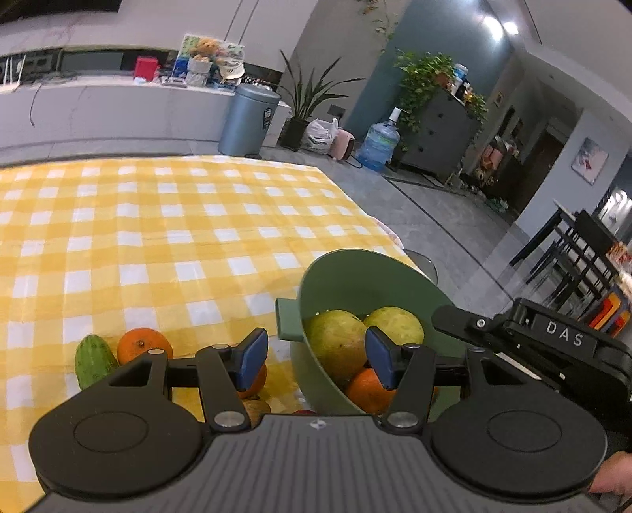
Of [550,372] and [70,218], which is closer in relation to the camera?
[550,372]

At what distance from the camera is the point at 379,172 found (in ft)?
8.01

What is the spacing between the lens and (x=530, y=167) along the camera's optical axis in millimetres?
4145

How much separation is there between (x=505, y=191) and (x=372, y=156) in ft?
12.45

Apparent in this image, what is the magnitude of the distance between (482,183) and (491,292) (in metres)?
3.63

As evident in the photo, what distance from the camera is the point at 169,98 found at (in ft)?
3.99

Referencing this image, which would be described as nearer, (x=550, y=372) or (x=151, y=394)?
(x=151, y=394)

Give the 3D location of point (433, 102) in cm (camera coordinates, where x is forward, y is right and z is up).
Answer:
(227.0, 106.9, 147.8)

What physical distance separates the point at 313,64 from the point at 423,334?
2108mm

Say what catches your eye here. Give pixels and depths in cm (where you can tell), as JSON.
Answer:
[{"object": "green cucumber", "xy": [93, 361], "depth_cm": 14.8}, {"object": "grey-blue bin", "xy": [246, 118], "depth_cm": 136.5}, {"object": "orange", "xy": [143, 345]}, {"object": "yellow-and-white checked tablecloth", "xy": [166, 237], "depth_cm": 30.6}, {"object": "sage-green bowl", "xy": [316, 283], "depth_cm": 25.7}]

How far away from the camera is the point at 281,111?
1641 millimetres

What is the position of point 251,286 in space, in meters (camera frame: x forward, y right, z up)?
(0.308, -0.069, -0.024)

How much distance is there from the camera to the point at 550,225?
78.40 inches

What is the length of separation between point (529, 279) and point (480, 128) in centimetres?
193.4

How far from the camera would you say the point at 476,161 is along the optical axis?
4.11 m

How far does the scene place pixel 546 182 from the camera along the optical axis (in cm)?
321.2

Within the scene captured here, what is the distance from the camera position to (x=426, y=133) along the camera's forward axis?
254.7 centimetres
